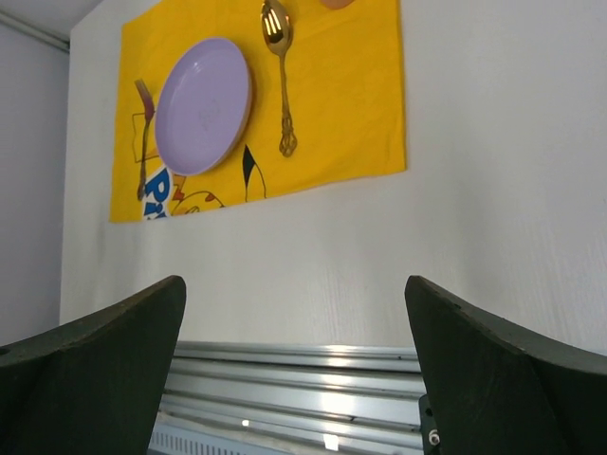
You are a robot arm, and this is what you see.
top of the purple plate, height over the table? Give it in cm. 2.0
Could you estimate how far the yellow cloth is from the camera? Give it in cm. 41.9
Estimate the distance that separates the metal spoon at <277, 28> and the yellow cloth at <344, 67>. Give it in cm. 11.0
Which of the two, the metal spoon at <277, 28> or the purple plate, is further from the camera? purple plate
